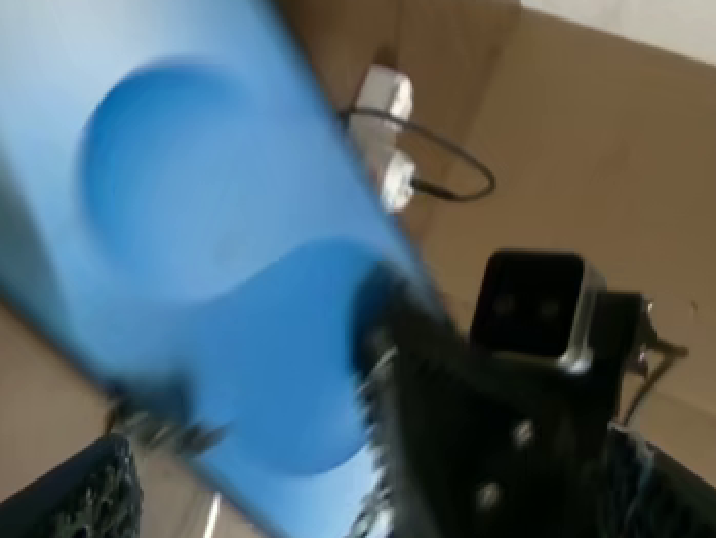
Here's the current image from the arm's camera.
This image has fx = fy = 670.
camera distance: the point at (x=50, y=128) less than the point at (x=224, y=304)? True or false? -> true
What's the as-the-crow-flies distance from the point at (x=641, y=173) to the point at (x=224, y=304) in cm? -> It comes to 79.4 cm.
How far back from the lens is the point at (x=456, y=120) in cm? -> Looks like 84.7 cm.
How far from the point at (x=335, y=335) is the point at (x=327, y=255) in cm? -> My estimate is 1.9 cm.
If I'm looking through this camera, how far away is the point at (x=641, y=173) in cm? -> 82.0 cm, roughly.
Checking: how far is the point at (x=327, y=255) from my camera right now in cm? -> Somewhere near 15.5 cm.
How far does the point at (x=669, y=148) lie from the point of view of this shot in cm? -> Close to 80.7 cm.
